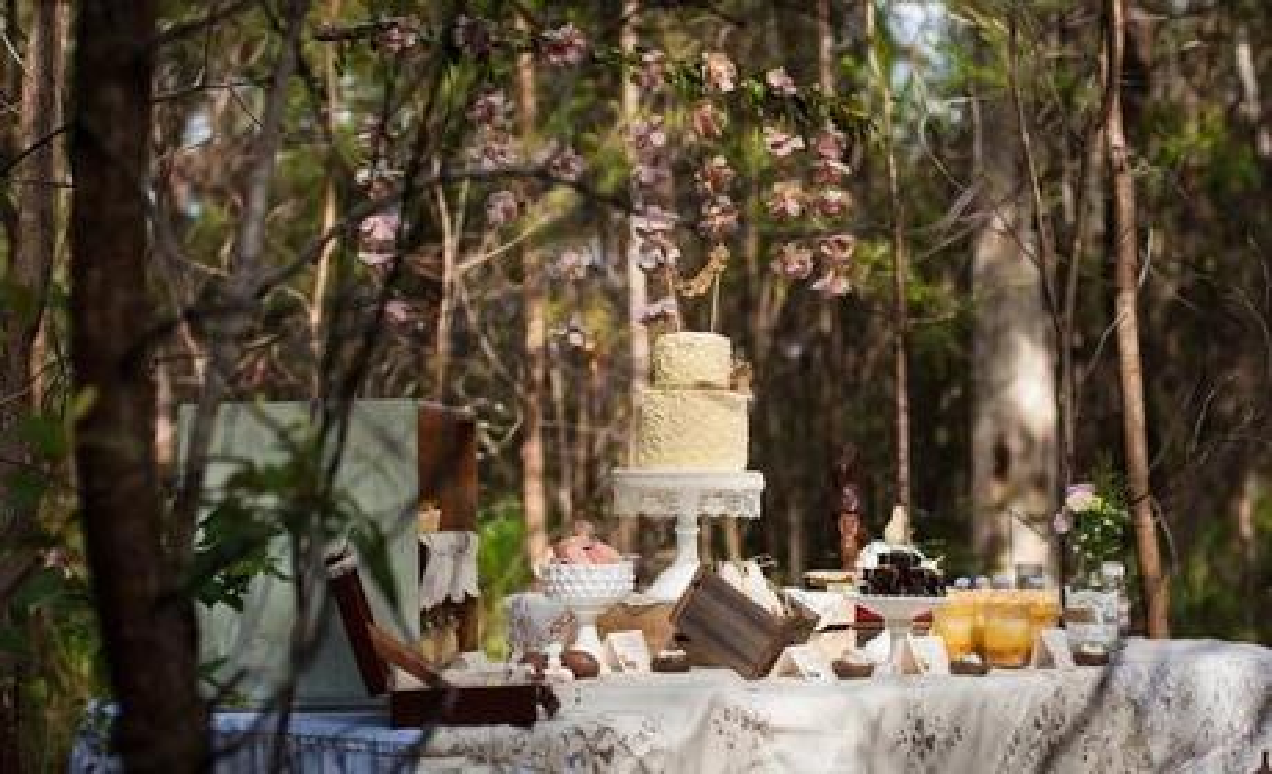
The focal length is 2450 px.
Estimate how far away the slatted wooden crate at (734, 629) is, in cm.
587.9
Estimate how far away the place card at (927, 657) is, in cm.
602.3
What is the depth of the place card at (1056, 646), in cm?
623.8
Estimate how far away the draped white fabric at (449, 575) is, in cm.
628.5
